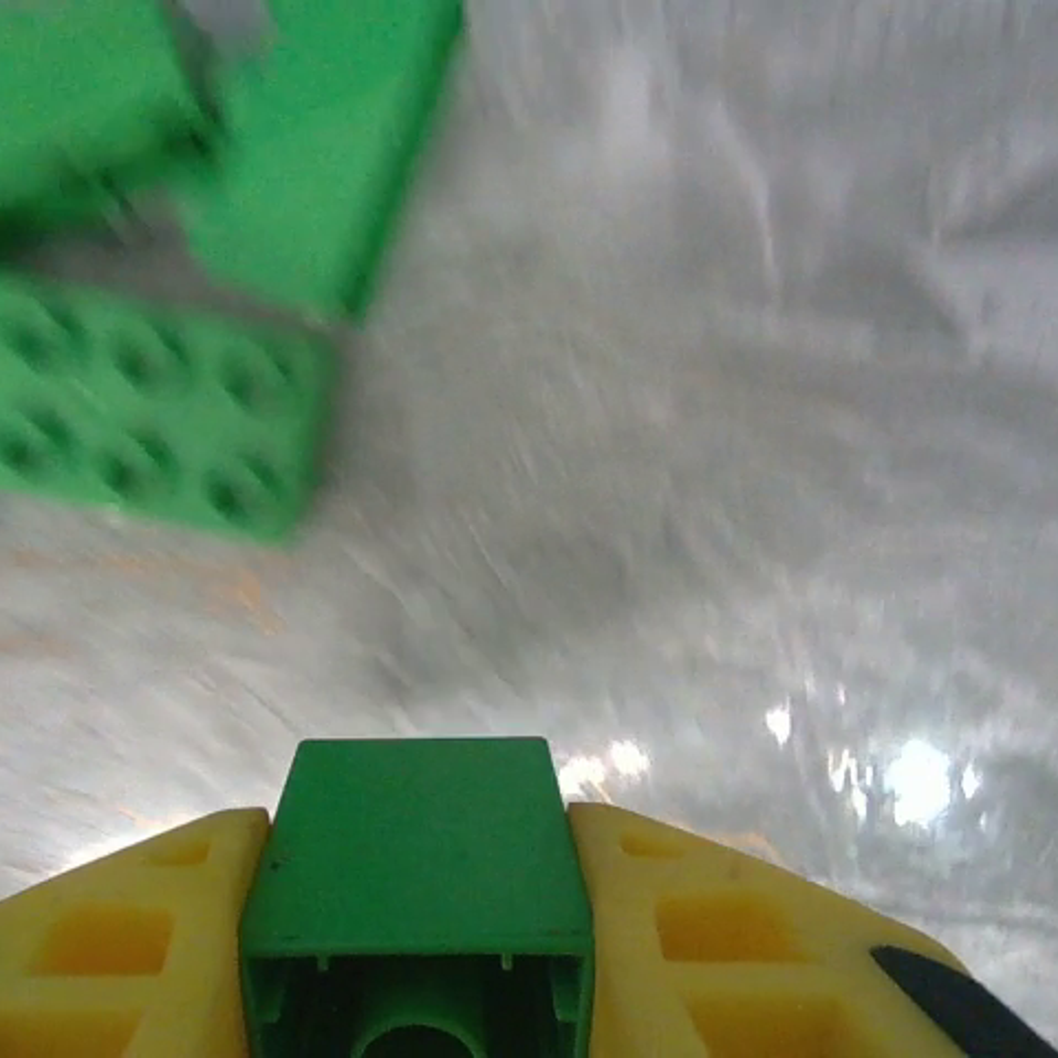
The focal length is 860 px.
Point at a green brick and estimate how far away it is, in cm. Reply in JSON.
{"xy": [7, 111], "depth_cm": 10.9}
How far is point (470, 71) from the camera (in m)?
0.132
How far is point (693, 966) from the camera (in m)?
0.061
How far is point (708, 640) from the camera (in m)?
0.144
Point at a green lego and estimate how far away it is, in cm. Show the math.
Location: (417, 920)
Opposite edges: (250, 898), (587, 898)
Span in the image = 587 - 250 = 337 px
Actual span ≈ 3.0 cm
Depth = focal length · actual span / span in the image = 860 · 3.0 / 337 = 7.7 cm
